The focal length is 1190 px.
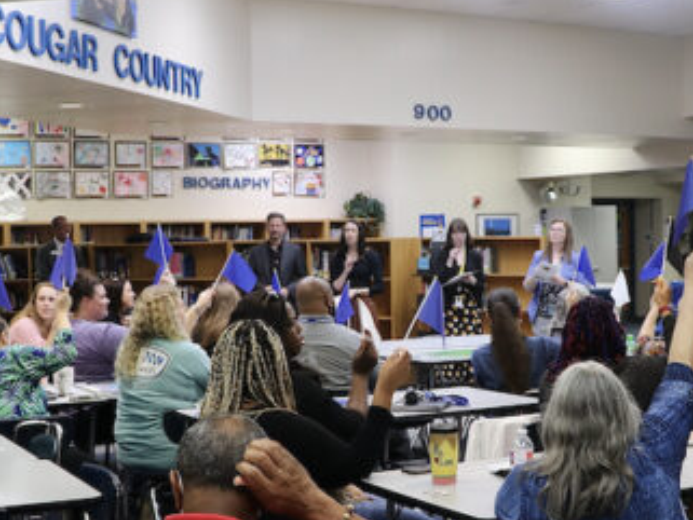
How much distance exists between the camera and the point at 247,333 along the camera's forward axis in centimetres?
391

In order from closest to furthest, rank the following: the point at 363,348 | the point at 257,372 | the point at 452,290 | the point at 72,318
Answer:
the point at 257,372
the point at 363,348
the point at 72,318
the point at 452,290

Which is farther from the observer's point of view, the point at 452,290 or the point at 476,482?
the point at 452,290

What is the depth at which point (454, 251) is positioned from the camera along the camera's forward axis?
11.8 m

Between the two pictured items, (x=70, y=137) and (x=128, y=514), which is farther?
(x=70, y=137)

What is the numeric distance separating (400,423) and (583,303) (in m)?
1.77

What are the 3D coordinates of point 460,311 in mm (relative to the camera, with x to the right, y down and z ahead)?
(1078, 489, 11158)

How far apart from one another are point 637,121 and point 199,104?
607 cm

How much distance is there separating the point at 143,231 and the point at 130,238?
0.24m

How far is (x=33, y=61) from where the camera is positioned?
8.13 metres

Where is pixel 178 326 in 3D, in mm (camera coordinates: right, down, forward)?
(-845, 339, 6055)

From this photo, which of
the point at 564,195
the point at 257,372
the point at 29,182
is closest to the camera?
the point at 257,372

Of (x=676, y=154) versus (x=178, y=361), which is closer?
(x=178, y=361)

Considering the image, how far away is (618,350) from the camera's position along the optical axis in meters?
4.28

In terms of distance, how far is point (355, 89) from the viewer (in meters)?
12.8

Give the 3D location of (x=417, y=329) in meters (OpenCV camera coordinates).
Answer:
(0.89, 0.86, 14.83)

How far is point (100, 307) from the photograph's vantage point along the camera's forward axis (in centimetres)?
773

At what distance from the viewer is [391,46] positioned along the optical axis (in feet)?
42.6

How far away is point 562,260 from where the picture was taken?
994 cm

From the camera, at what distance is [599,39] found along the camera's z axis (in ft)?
46.9

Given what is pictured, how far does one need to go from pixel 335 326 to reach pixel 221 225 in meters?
8.56

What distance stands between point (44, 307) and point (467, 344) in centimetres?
326

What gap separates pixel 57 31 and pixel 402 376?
5278mm
